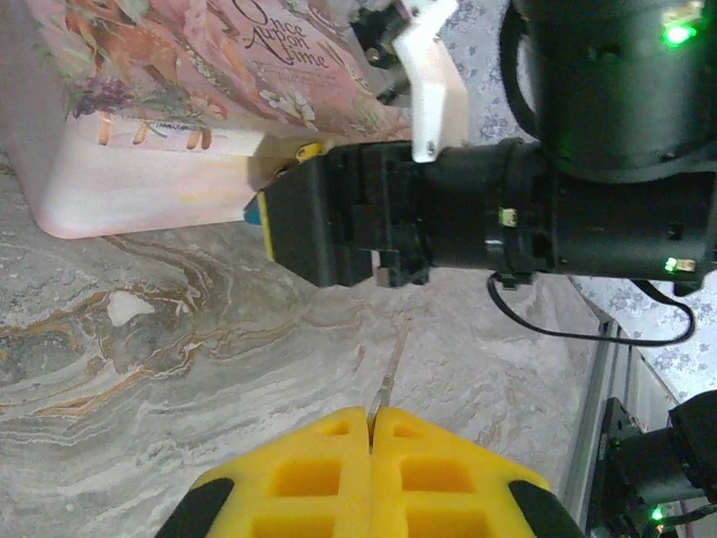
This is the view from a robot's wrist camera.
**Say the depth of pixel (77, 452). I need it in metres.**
0.175 m

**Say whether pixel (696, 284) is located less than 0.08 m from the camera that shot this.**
no

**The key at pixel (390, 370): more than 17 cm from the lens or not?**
yes

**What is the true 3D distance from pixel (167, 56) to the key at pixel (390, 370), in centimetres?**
23.3 cm

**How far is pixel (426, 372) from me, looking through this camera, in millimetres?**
340 mm

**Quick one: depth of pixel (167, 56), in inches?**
8.0 in

